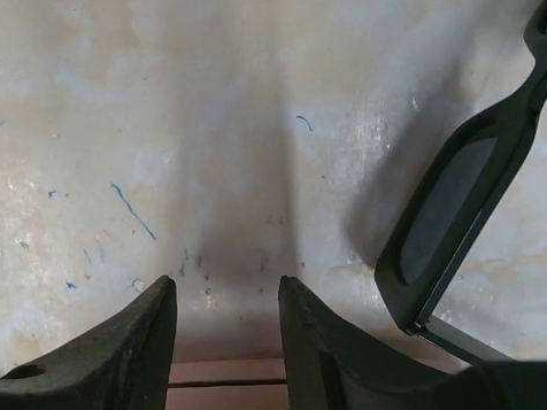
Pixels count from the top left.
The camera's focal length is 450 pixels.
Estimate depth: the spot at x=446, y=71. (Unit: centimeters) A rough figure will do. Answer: Approx. 15 cm.
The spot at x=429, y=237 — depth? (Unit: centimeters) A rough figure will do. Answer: Approx. 13 cm.
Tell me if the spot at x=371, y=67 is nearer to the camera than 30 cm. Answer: Yes.
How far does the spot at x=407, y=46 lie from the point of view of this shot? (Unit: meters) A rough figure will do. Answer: Approx. 0.14 m.
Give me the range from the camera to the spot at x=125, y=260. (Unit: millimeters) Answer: Approx. 159 mm.
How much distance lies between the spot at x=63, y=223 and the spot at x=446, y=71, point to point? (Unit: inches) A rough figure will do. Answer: Approx. 5 in.
